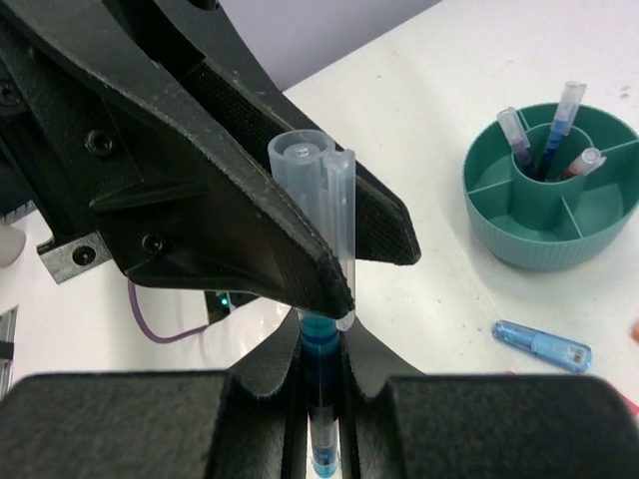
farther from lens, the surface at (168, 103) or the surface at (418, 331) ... surface at (418, 331)
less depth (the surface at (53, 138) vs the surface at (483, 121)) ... surface at (53, 138)
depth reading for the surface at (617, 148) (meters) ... 0.334
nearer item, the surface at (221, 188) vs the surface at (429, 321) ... surface at (221, 188)
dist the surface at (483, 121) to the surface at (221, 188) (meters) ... 0.498
